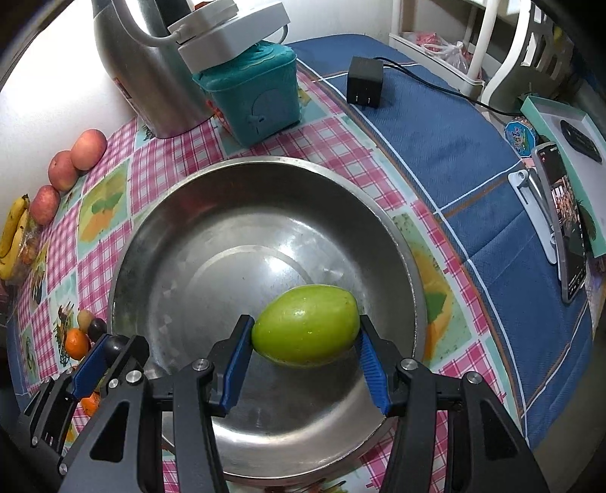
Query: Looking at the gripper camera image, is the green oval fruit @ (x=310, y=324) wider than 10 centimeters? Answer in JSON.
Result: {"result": false}
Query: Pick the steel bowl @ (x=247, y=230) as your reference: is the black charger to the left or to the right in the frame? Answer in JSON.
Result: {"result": "right"}
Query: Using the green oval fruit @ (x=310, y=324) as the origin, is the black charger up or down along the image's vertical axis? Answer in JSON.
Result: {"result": "up"}
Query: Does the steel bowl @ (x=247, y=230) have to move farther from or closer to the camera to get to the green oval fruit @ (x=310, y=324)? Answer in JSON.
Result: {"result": "closer"}
